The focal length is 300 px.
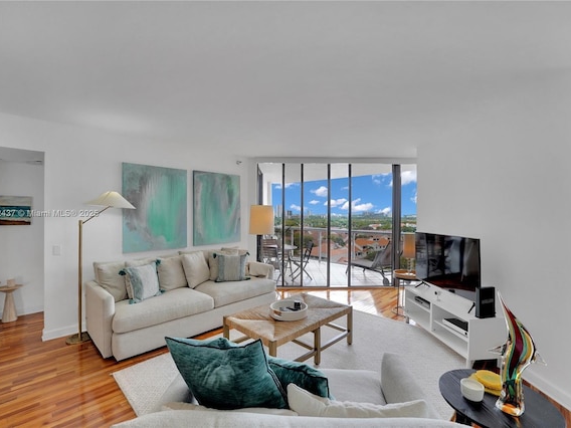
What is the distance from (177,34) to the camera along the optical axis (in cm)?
171

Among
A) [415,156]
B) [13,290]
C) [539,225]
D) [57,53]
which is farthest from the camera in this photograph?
[415,156]

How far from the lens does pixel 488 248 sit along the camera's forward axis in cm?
293

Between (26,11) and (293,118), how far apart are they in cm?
216

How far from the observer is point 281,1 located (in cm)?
143

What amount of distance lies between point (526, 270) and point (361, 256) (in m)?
3.38

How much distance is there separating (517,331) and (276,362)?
1.15 metres

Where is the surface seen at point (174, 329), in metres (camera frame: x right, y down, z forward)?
(-1.18, 1.22, 3.16)

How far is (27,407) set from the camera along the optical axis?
7.14ft

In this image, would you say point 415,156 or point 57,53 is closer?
point 57,53

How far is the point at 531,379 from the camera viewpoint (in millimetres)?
2415

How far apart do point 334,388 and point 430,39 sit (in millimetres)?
2082

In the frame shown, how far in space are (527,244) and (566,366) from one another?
0.93m

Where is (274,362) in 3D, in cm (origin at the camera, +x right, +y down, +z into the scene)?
(-5, 64, 128)

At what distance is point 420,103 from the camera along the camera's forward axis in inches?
109

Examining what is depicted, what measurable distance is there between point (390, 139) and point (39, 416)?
4.43m

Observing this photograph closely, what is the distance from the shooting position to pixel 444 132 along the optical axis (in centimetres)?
361

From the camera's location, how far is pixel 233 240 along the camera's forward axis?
16.8 feet

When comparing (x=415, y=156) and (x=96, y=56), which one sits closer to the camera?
(x=96, y=56)

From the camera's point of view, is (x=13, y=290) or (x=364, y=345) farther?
(x=13, y=290)

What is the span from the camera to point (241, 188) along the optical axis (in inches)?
208

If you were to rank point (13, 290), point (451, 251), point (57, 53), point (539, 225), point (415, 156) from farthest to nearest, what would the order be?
point (415, 156) > point (13, 290) > point (451, 251) > point (539, 225) > point (57, 53)

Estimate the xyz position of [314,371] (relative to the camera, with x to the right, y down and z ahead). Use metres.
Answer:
(0.12, 0.66, 1.23)
